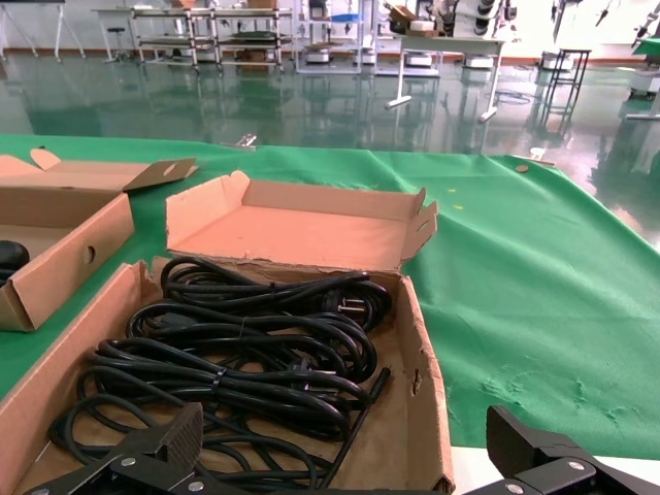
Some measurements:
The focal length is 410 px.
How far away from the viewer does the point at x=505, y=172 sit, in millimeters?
From the lens, the point at x=505, y=172 is about 649 millimeters away.
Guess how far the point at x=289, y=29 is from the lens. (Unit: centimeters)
From the lens, the point at x=289, y=29 is about 444 centimeters away.
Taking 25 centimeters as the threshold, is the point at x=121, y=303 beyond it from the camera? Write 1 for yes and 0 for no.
1
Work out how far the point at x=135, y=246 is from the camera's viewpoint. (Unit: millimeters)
From the viewpoint of this photo, the point at x=135, y=246 is 452 millimeters away.
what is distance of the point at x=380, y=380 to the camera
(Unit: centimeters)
From where the picture was taken, the point at x=380, y=380 is about 29 centimeters away.
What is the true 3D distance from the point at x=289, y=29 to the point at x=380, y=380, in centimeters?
The direct distance between the point at x=289, y=29 and the point at x=380, y=380 works out to 488 centimeters.
